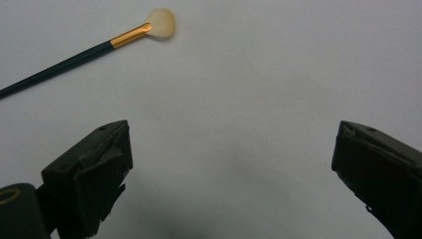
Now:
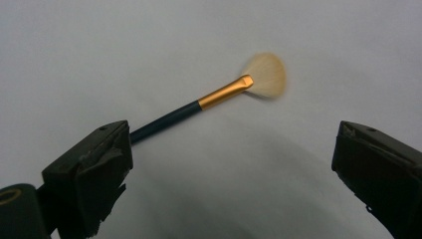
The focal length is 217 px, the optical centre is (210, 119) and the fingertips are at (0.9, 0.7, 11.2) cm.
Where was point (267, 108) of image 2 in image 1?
[162, 47]
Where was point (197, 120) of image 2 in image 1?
[110, 57]
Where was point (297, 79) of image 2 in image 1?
[184, 26]
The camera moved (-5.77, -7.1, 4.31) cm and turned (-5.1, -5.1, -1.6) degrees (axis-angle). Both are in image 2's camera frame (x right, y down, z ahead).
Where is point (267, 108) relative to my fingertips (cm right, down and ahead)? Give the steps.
Match in image 1: (162, 47)
Lens distortion: small
Corrected for the turn = (162, 47) rotated by (5.1, 5.1, 1.6) degrees = (183, 25)
Shift in x = 183 - 267 = -84 px
Pixels from centre = 183 - 210 = -27 px
Depth = (focal length * move right - pixels from centre * move ahead) / shift = (217 * (-5.77) - (-27) * 4.31) / (-84) = (-1252.09 - (-116.37)) / (-84) = -1135.72 / (-84) = 13.5 cm
Right of the camera = (x - centre x) * depth / focal length = (267 - 210) * 13.5 / 217 = 3.5 cm
Down from the camera = (y - centre y) * depth / focal length = (108 - 119) * 13.5 / 217 = -0.7 cm
From the fingertips = (right, down, depth) - fingertips = (3.5, -0.7, 13.5) - (0.9, 0.7, 11.2) = (2.6, -1.4, 2.3) cm
Would closing now pinch that exact spot? no
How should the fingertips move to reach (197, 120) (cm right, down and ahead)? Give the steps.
Match in image 1: (110, 57)
Lens distortion: small
Corrected for the turn = (110, 57) rotated by (5.1, 5.1, 1.6) degrees = (132, 36)
Shift in y = 36 - 120 = -84 px
Pixels from centre = 36 - 119 = -83 px
Depth = (focal length * move down - pixels from centre * move ahead) / shift = (217 * (-7.1) - (-83) * 4.31) / (-84) = (-1540.7 - (-357.73)) / (-84) = -1182.97 / (-84) = 14.1 cm
Right of the camera = (x - centre x) * depth / focal length = (197 - 210) * 14.1 / 217 = -0.8 cm
Down from the camera = (y - centre y) * depth / focal length = (120 - 119) * 14.1 / 217 = 0.1 cm
From the fingertips = (right, down, depth) - fingertips = (-0.8, 0.1, 14.1) - (0.9, 0.7, 11.2) = (-1.7, -0.6, 2.9) cm
Would closing now pinch that exact spot? no
